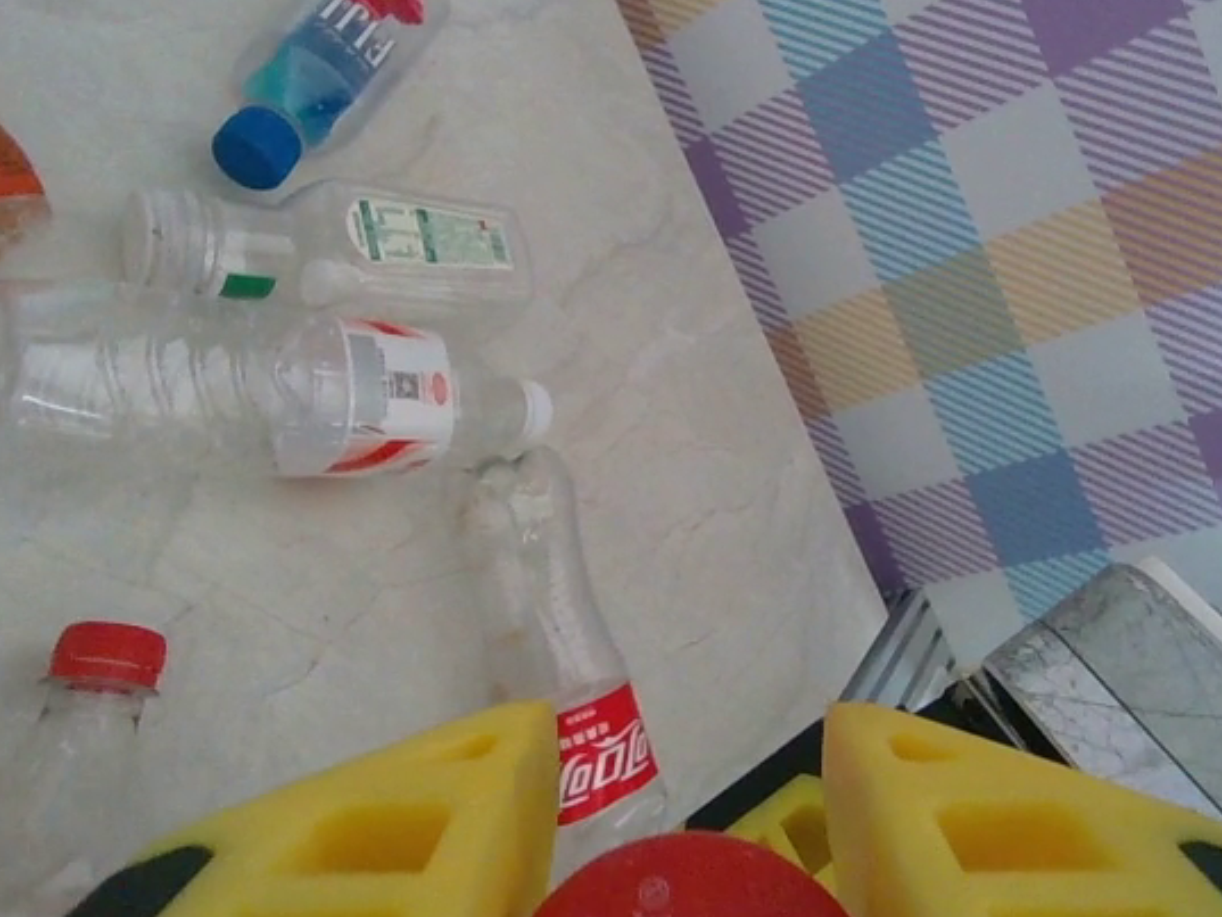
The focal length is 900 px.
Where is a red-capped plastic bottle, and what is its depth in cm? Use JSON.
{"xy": [51, 818], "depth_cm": 24.9}
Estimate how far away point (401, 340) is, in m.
0.362
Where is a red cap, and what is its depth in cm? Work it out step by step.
Position in the image: (96, 651)
Edges: (104, 683), (111, 622)
Size in the image = √((111 - 104)² + (683 - 622)²) = 61 px
Actual size ≈ 1.8 cm
Distance = focal length × actual size / size in the image = 900 × 1.8 / 61 = 26.6 cm
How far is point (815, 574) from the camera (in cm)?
67.1
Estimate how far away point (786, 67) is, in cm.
71.3
